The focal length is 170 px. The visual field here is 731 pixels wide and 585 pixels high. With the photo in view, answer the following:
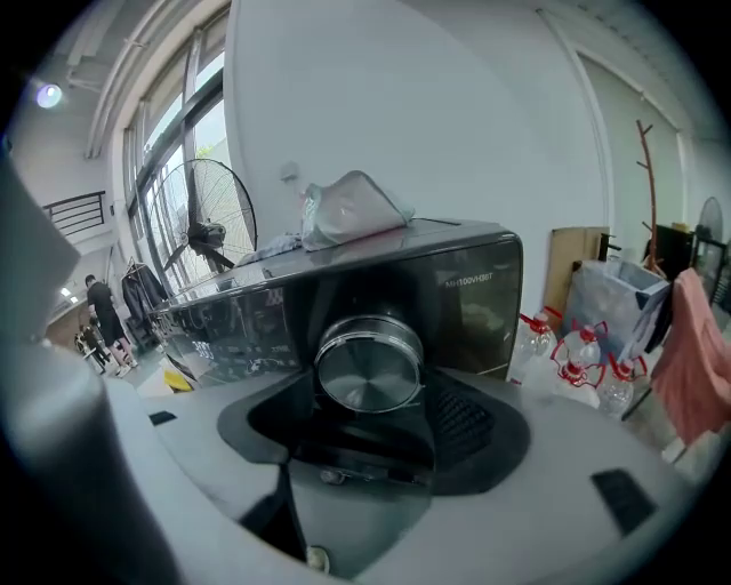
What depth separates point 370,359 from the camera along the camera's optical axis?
0.079 m

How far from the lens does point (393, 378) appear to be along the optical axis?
8.2 centimetres

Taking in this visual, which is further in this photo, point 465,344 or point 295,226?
point 295,226

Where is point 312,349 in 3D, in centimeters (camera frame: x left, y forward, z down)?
(3.2, 9.7, 3.6)

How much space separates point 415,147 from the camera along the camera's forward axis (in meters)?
0.759

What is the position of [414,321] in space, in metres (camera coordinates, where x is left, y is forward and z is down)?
(-0.026, 0.092, 0.018)

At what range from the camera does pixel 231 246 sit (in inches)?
38.03

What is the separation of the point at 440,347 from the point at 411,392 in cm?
3.1

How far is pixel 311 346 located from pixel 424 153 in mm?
1071

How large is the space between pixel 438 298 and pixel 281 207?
3.890 feet

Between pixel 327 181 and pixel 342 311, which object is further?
pixel 327 181

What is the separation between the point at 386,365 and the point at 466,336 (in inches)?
2.09

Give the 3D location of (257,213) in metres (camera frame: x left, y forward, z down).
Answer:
(0.732, 0.994, -0.506)

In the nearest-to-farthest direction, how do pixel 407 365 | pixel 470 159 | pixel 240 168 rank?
pixel 407 365 → pixel 470 159 → pixel 240 168

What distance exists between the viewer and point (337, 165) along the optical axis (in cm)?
84.5

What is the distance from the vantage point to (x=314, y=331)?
9.4cm

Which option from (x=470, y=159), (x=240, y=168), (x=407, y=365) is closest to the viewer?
(x=407, y=365)

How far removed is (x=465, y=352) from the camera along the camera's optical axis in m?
0.096

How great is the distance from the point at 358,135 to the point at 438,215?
0.634 metres

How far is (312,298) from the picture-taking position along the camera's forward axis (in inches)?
3.54

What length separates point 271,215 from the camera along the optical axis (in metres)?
0.999

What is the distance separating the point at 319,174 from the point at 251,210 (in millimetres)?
433

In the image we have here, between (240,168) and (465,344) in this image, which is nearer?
(465,344)
